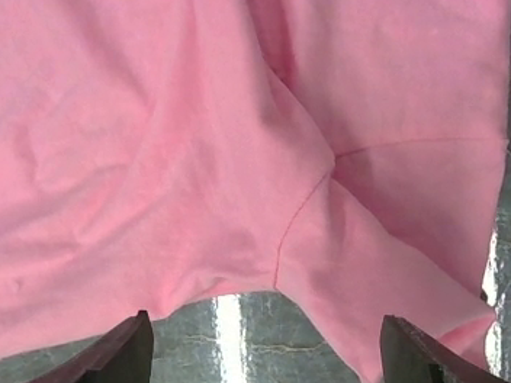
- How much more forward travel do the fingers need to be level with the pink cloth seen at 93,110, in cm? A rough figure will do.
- 16 cm
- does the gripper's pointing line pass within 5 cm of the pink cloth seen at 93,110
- No
